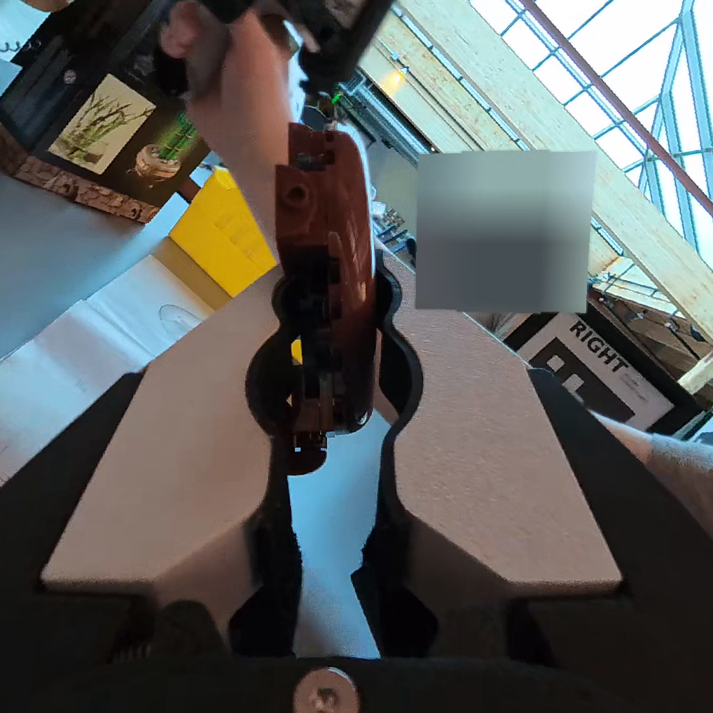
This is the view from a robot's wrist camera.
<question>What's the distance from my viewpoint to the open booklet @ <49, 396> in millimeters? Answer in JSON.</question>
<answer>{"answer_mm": 299}</answer>
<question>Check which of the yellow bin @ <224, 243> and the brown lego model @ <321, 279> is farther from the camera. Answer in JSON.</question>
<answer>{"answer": "yellow bin"}</answer>
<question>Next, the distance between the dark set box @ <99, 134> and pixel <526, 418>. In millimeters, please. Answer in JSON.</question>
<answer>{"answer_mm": 513}</answer>
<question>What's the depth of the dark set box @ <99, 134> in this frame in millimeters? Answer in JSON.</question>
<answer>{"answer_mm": 481}</answer>
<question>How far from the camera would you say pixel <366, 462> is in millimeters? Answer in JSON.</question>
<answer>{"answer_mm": 636}</answer>
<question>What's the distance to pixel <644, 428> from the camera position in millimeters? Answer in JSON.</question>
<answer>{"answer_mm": 802}</answer>
